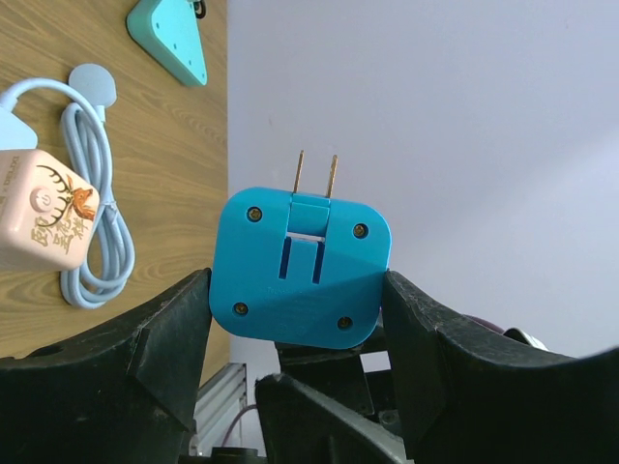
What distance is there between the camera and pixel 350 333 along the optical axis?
143 mm

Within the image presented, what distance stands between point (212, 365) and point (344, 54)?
62.6 cm

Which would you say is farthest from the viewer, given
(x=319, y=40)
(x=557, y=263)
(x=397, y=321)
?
(x=319, y=40)

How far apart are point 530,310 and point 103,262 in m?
0.68

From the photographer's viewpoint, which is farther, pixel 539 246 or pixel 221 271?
pixel 539 246

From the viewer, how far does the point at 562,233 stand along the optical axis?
665 millimetres

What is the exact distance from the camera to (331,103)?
73.5 cm

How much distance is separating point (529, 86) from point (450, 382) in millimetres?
767

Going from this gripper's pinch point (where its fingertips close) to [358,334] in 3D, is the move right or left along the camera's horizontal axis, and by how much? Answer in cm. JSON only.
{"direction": "right", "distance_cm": 2.3}

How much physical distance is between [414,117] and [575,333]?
0.48 meters

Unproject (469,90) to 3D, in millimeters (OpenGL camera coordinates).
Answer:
(291, 272, -695)

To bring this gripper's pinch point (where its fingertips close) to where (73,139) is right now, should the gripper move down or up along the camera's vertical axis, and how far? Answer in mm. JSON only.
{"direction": "up", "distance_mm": 99}

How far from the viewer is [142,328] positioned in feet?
0.29

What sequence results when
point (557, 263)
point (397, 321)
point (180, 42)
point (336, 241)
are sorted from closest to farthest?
point (397, 321), point (336, 241), point (180, 42), point (557, 263)

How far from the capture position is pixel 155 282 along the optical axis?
46.7 cm

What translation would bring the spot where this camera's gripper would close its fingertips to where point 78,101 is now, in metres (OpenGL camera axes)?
(-0.179, 0.124, -0.147)

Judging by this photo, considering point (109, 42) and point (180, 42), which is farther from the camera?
point (180, 42)

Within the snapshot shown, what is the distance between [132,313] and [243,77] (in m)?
0.75

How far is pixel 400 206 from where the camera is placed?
711 millimetres

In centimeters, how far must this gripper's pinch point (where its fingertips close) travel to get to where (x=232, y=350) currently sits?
66.5

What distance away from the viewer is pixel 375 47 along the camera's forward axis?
0.72 meters

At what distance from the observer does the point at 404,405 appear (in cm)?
11.2

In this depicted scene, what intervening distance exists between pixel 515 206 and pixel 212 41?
61.3 centimetres

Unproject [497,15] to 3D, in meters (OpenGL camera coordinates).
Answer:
(0.341, 0.408, -0.689)

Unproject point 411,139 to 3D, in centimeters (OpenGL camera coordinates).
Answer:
(18.6, 18.4, -71.0)

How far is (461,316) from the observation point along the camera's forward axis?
0.10 metres
